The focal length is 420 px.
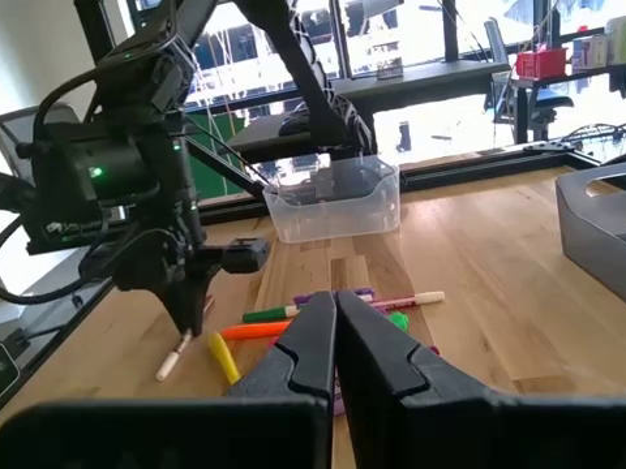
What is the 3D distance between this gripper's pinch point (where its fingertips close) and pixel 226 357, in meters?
0.299

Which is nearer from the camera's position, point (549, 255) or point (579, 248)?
point (579, 248)

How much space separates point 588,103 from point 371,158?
3.347 m

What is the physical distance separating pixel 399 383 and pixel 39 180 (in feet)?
1.156

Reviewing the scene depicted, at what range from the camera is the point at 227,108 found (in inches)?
133.41

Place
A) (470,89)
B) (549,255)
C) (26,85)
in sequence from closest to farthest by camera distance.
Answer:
(549,255) → (470,89) → (26,85)

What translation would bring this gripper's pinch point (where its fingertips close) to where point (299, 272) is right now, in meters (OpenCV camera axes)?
(-0.024, 0.029, 0.424)

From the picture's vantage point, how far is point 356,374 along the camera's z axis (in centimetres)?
8.0

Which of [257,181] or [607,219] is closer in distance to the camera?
[607,219]

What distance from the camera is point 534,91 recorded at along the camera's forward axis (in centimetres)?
255.4

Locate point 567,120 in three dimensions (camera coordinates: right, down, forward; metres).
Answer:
(1.823, -0.818, 3.102)

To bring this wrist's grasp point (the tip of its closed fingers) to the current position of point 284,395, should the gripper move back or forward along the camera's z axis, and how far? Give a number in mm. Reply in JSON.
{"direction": "back", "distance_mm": 51}

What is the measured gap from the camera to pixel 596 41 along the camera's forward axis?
2045 mm

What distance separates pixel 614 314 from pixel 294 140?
2.701ft

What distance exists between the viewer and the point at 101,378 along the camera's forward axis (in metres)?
0.402

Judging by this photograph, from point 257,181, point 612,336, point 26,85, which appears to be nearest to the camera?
point 612,336

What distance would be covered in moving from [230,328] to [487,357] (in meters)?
0.238

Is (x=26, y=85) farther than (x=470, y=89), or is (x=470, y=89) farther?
(x=26, y=85)

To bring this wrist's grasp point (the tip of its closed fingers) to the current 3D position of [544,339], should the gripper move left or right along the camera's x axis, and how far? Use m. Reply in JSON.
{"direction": "right", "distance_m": 0.180}

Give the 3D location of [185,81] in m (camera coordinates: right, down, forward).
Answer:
(-0.120, -0.145, 0.396)

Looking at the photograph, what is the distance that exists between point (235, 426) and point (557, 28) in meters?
3.979

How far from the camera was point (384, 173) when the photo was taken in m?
0.629

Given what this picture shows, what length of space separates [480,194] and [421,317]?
0.339m

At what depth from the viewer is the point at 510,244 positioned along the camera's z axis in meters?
0.505

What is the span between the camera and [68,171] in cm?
30.9

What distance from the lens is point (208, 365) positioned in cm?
39.3

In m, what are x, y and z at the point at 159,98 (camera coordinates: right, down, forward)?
(-0.133, -0.118, 0.361)
